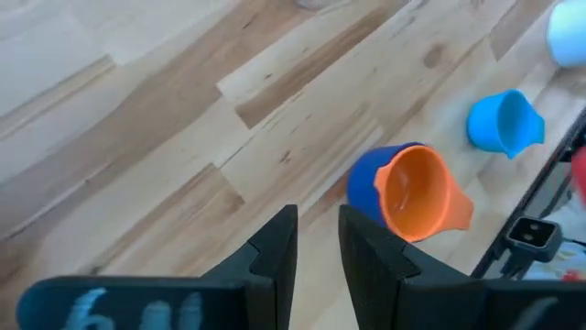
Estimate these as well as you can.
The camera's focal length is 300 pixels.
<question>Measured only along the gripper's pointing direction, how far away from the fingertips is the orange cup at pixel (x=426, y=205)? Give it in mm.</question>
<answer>142 millimeters</answer>
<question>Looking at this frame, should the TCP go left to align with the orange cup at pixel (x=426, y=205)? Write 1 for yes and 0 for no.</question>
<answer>0</answer>
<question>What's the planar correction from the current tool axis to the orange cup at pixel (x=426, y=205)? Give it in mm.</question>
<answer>right 107 millimeters / down 68 millimeters</answer>
